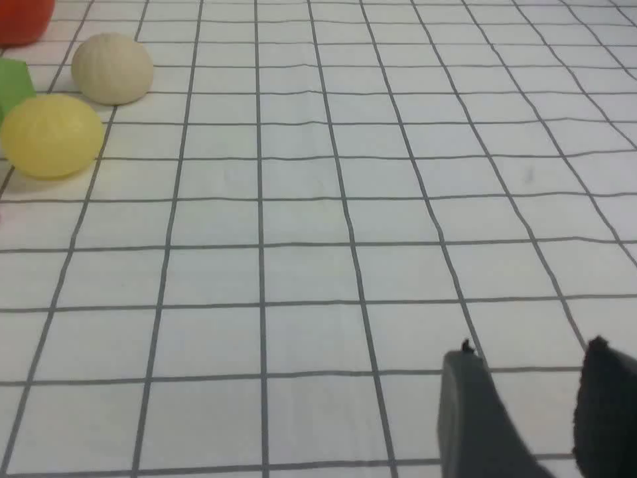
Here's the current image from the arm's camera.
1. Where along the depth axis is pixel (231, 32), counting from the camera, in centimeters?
Its depth is about 51.3 cm.
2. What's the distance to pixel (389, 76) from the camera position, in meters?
Close to 0.468 m.
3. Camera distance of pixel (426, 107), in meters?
I'd say 0.435 m.
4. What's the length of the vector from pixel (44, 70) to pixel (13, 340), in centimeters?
Straight line: 25.8 cm.
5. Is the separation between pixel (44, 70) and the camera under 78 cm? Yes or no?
yes
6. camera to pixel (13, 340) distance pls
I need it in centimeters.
About 26.5 cm from the camera.
